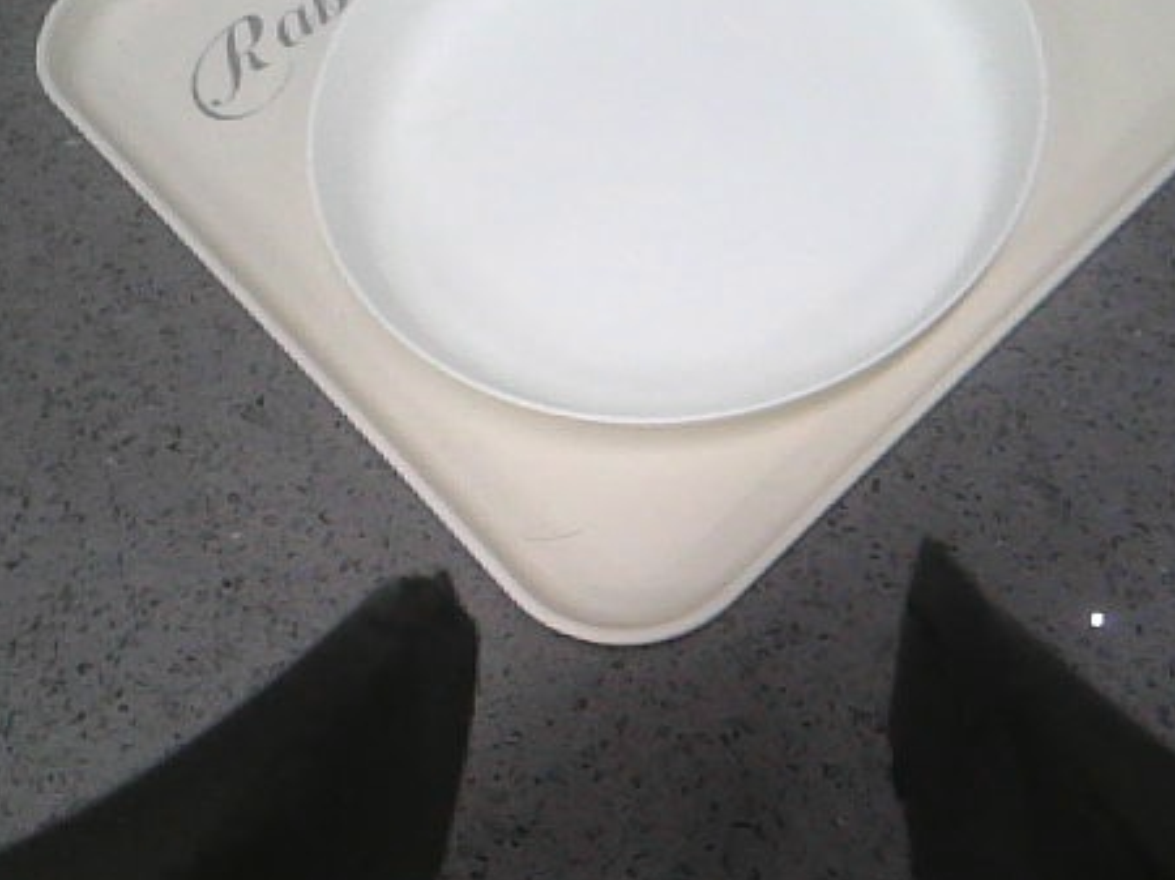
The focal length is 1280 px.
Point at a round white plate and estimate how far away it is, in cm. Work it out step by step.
Pixel: (677, 113)
Endpoints: (312, 124), (1043, 124)
Size in the image = 1043 - 312 = 731 px
Actual size ≈ 18.5 cm
Depth = focal length × actual size / size in the image = 1280 × 18.5 / 731 = 32.4 cm
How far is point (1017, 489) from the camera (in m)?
0.29
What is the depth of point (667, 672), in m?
0.28
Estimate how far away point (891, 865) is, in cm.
25.4
